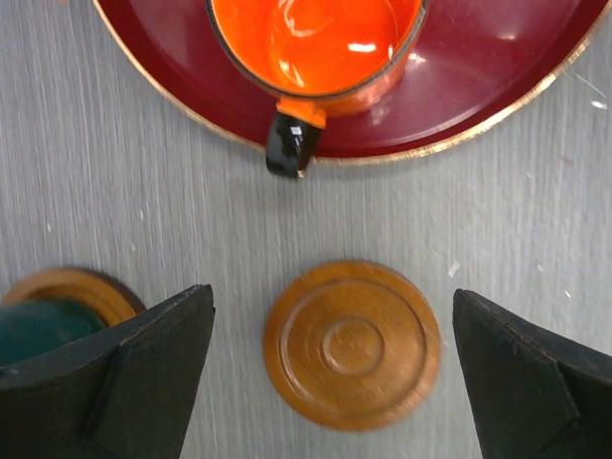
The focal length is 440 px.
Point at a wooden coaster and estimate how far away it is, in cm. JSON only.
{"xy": [352, 331], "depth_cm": 26.9}
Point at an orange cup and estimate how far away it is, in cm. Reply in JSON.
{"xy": [319, 50], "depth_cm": 24.7}
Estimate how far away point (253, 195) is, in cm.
26.8
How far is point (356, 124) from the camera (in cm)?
25.3
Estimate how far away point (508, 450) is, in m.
0.101
